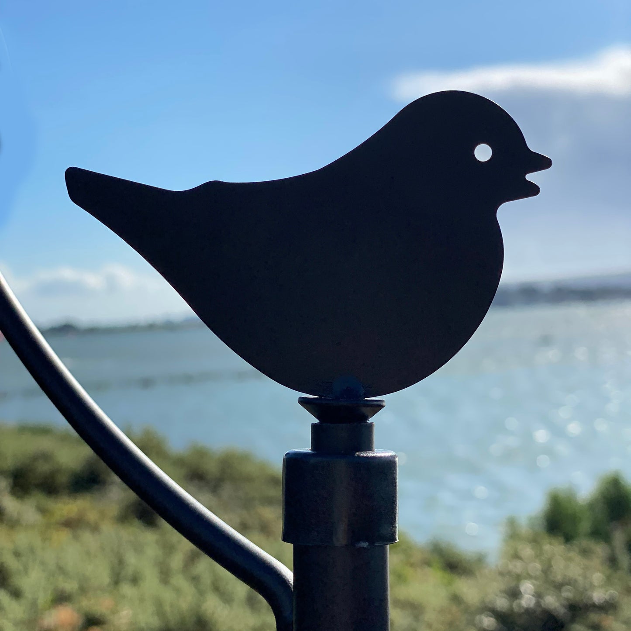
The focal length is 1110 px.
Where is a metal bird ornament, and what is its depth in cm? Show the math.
Location: (342, 246)
Edges: (164, 277), (535, 194)
Size in pixels = sqrt((535 - 164)^2 + (277 - 194)^2) = 380 px
Physical size: about 9.8 cm
Distance from the camera = focal length * physical size / size in pixels = 1110 * 9.8 / 380 = 28.6 cm
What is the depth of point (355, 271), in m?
0.284
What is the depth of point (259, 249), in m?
0.284
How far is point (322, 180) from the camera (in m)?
0.287
